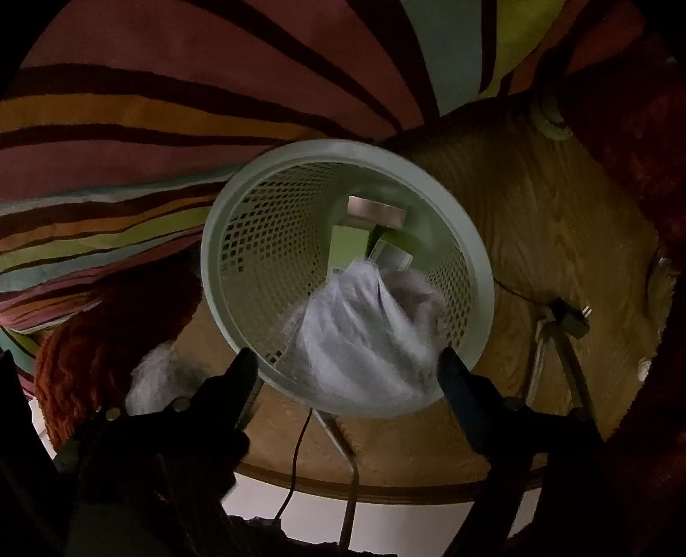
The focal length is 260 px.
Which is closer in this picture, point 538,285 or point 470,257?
point 470,257

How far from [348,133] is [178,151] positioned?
0.433ft

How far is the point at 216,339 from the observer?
0.610 metres

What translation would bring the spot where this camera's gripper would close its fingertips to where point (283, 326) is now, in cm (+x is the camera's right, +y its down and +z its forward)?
(-7.8, 1.6, 17.2)

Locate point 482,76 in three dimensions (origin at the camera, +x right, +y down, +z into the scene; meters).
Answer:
(0.092, -0.141, 0.121)

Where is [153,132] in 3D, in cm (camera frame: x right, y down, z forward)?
(-8.6, -6.6, 7.7)

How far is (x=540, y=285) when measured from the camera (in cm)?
35.8

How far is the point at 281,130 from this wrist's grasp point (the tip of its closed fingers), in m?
0.135

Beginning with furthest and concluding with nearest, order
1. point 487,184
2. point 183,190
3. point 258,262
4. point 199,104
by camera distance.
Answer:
point 487,184 > point 258,262 > point 183,190 > point 199,104

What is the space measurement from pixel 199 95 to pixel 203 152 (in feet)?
0.162

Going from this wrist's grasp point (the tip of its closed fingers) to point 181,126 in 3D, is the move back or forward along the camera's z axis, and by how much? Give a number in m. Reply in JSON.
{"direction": "back", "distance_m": 0.044}

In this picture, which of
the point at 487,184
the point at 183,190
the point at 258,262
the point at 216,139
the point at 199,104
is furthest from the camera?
the point at 487,184

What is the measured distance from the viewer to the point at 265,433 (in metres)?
0.681

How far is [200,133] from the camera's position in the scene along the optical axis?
10.0cm

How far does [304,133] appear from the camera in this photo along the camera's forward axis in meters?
0.156

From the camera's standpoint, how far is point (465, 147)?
321 mm

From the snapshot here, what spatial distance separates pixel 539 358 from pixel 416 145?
461 mm

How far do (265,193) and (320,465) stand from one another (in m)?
0.817

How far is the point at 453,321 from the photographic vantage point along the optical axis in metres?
0.230

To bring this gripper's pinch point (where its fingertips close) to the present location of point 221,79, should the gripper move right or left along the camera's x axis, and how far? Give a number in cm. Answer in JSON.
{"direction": "left", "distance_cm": 5.1}

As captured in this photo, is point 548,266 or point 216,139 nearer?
point 216,139

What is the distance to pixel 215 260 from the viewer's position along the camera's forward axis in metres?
0.222

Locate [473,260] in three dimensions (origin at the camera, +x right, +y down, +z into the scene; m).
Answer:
(0.089, -0.015, 0.171)

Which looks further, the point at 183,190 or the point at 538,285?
the point at 538,285

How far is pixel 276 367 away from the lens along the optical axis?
0.836ft

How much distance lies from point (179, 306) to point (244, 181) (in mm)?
243

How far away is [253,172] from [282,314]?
0.598 feet
